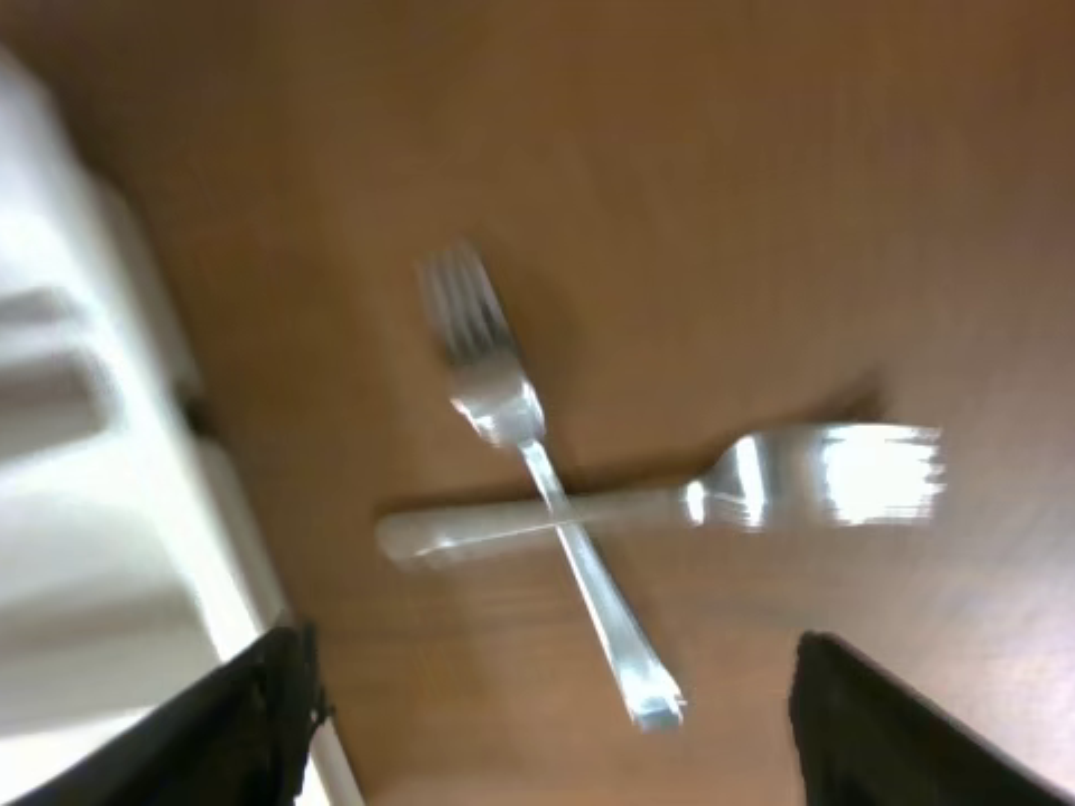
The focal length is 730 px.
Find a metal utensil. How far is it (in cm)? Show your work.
Position in the image: (849, 473)
Opposite edges: (400, 513), (942, 467)
Apparent size = sqrt((942 - 400)^2 + (513 - 467)^2) = 544 px
Real size ≈ 19.1 cm
Distance from the camera = focal length * real size / apparent size = 730 * 19.1 / 544 = 25.6 cm
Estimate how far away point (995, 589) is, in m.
0.23
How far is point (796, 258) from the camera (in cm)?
22.5
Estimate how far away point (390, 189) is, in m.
0.25
